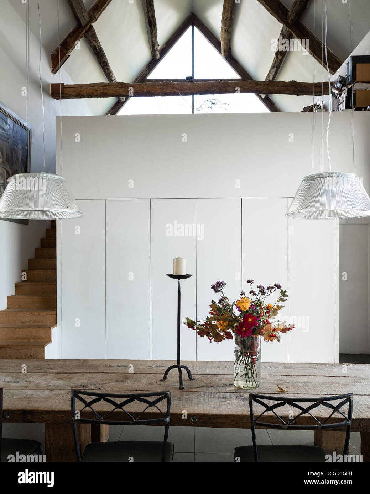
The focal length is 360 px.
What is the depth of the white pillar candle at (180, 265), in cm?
177.0
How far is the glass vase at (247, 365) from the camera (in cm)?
173.0
